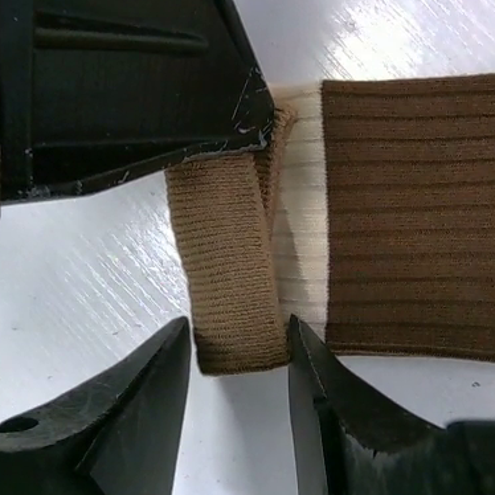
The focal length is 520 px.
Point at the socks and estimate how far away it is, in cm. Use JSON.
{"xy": [458, 205], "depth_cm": 13.6}
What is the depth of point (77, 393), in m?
0.091
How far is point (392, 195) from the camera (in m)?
0.140
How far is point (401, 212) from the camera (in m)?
0.140
